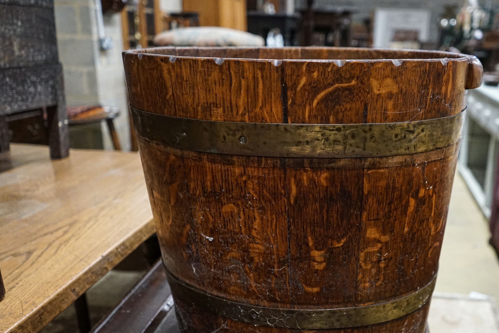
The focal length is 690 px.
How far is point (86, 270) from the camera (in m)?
0.889
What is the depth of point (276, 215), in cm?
71.2
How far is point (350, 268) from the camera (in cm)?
73.4
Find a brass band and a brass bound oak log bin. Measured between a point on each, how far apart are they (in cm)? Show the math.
Brass band: pixel (300, 137), depth ≈ 67.8 cm
Brass bound oak log bin: pixel (300, 202), depth ≈ 70.3 cm
Gap in the image plane ≈ 6.3 cm
Depth gap = 70.3 − 67.8 = 2.5 cm
Total distance = √(gap in the image plane² + depth gap²) = √(6.3² + 2.5²) = 6.8 cm
